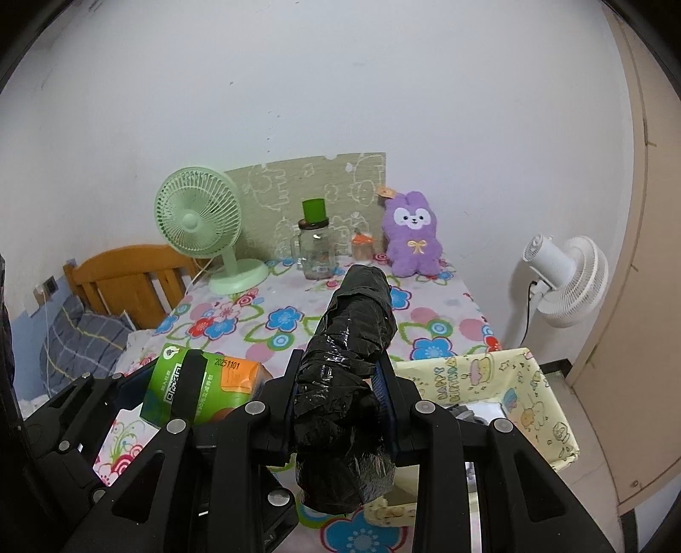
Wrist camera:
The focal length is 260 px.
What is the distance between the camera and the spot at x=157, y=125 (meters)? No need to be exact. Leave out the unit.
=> 0.53
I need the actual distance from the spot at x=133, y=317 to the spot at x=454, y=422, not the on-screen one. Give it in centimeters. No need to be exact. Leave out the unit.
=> 122
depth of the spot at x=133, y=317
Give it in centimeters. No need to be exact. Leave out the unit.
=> 87
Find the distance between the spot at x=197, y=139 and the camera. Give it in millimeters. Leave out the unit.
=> 571
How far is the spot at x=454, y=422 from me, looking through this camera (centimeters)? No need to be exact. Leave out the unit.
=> 7
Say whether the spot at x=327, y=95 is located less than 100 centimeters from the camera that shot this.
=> Yes.
